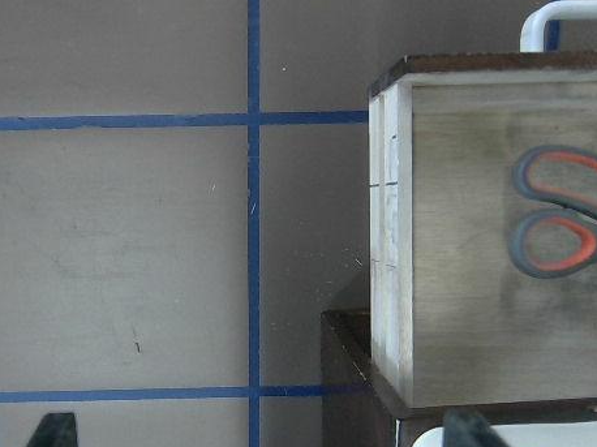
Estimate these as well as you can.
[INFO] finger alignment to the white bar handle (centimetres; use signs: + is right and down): [18.3, -14.5]
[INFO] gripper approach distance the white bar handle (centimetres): 22.5
